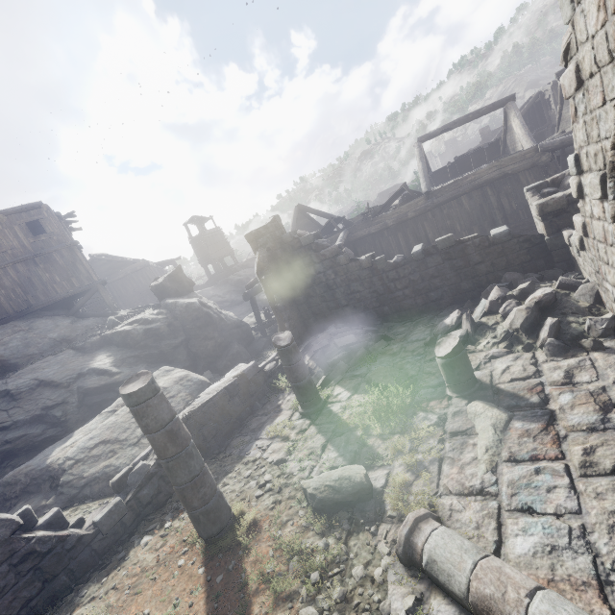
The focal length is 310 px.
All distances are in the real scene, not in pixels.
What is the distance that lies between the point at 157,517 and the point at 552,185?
531 inches

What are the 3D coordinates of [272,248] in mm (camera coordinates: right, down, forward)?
(-1461, -2461, 12805)

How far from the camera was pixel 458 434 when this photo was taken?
5.37 meters

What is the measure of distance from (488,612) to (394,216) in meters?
15.9

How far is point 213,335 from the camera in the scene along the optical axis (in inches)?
671

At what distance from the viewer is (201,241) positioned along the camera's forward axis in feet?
137

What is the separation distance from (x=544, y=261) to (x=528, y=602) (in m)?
9.28

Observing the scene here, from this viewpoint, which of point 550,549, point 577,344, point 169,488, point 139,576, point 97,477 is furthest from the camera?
point 97,477

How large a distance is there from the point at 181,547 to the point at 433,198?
16.4m

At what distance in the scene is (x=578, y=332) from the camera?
6.27 metres

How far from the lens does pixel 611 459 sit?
12.7 ft

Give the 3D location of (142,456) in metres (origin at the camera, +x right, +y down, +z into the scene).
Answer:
(-3.95, 3.58, 7.37)

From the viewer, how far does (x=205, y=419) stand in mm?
8453

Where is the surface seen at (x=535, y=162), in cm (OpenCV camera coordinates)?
(981, -622, 1322)

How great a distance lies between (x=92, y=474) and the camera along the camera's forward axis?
835 cm

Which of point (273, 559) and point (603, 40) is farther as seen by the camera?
point (273, 559)

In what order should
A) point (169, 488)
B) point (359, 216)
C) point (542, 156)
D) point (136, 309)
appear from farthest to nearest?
point (136, 309) → point (359, 216) → point (542, 156) → point (169, 488)

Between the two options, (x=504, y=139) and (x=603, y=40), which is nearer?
(x=603, y=40)

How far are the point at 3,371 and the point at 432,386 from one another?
20.1m

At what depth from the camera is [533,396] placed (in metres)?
5.41

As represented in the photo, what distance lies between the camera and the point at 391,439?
604 centimetres

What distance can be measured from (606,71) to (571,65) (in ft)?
2.90

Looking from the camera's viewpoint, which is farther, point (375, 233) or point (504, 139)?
point (504, 139)
